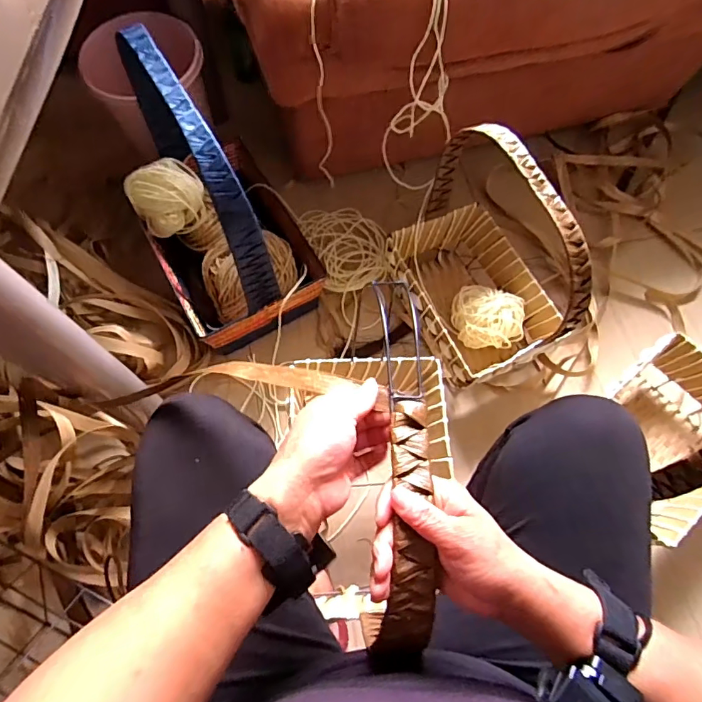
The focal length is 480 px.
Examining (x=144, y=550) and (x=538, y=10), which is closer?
(x=144, y=550)

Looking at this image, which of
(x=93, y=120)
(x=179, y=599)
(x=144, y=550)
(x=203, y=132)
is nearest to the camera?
(x=179, y=599)

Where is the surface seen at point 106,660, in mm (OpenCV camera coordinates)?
(-138, 174, 267)

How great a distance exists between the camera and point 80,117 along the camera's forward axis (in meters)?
1.085

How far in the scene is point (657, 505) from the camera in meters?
0.903

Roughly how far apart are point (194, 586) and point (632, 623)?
29.0cm

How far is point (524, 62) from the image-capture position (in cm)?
93.1

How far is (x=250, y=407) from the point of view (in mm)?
979

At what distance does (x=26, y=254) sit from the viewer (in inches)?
38.59

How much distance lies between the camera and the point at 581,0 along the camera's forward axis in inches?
31.01

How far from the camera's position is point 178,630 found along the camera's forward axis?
28.3 centimetres

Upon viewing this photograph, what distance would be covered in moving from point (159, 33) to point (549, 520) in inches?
42.20

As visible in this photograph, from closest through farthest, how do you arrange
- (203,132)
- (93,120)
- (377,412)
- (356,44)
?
(377,412), (203,132), (356,44), (93,120)

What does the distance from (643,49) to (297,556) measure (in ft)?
4.344

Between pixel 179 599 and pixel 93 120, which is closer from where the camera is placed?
pixel 179 599

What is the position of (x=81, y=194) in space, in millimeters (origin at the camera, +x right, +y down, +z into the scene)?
(-657, -382, 1161)

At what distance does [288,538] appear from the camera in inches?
12.63

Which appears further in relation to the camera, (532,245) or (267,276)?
(532,245)

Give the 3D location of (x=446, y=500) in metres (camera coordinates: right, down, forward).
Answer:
(0.073, 0.113, 0.361)

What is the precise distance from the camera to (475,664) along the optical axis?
1.352ft

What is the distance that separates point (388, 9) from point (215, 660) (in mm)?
815

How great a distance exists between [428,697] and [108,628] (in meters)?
0.191

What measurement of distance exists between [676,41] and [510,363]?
0.848 meters
